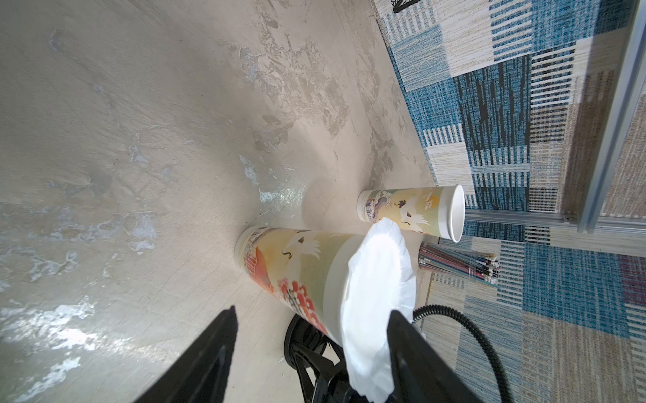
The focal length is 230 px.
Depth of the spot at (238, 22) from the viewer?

0.267 m

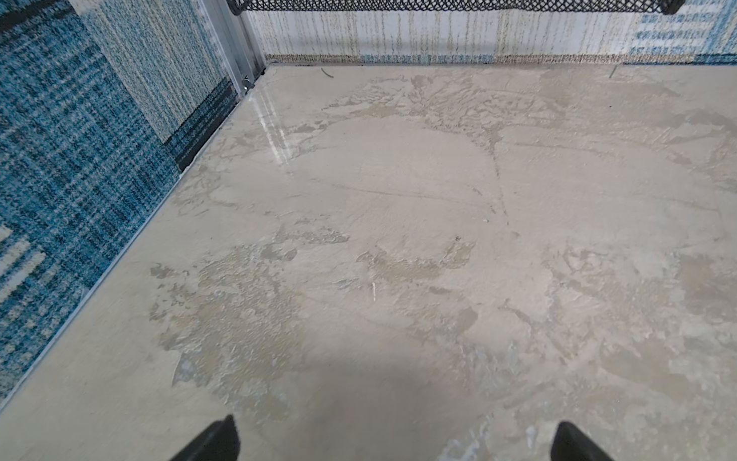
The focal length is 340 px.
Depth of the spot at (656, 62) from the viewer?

0.313 m

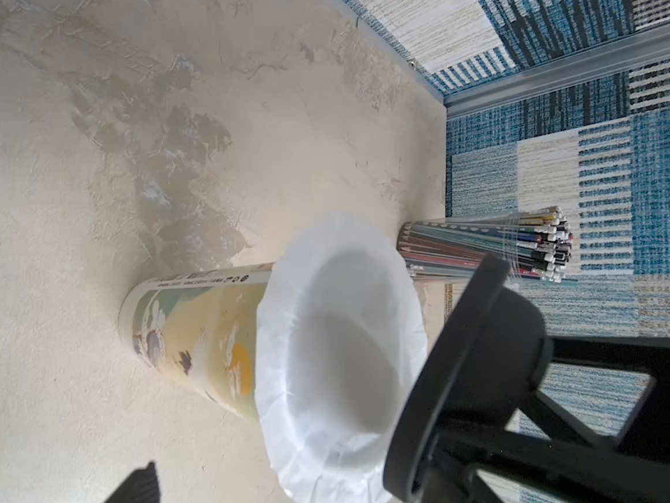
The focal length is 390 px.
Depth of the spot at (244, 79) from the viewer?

0.346 m

